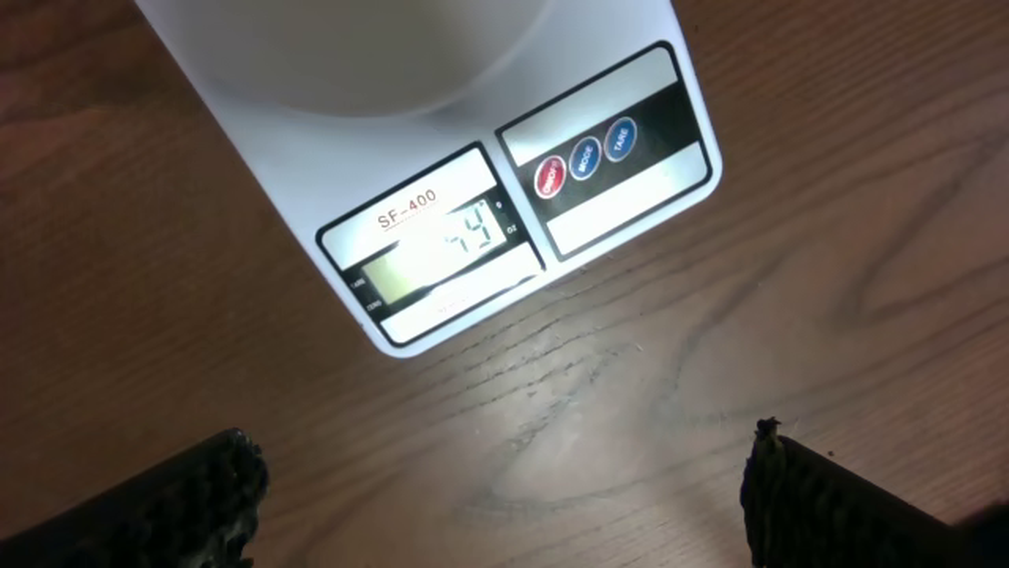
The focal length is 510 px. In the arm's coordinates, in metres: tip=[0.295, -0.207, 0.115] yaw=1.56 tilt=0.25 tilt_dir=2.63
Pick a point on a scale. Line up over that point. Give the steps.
Scale: at (446, 205)
Where the gripper would land: (472, 305)
Offset right in the image ≈ -0.009 m
Offset up in the image ≈ 0.039 m
Image right, in the arm's axes = (cos(yaw), sin(yaw)) = (cos(1.56), sin(1.56)) = (0.011, 1.000)
Image up, in the arm's axes = (-sin(yaw), cos(yaw)) = (-1.000, 0.011)
Move = offset right × image right + offset up × image up = -0.009 × (0.011, 1.000) + 0.039 × (-1.000, 0.011) = (-0.039, -0.009) m
New position = tip + move = (0.295, -0.207) + (-0.039, -0.009) = (0.256, -0.216) m
Length of the move = √((-0.039)² + (-0.009)²) = 0.040 m
Already lined up (within 0.02 m)? 0.040 ≥ 0.02, so no
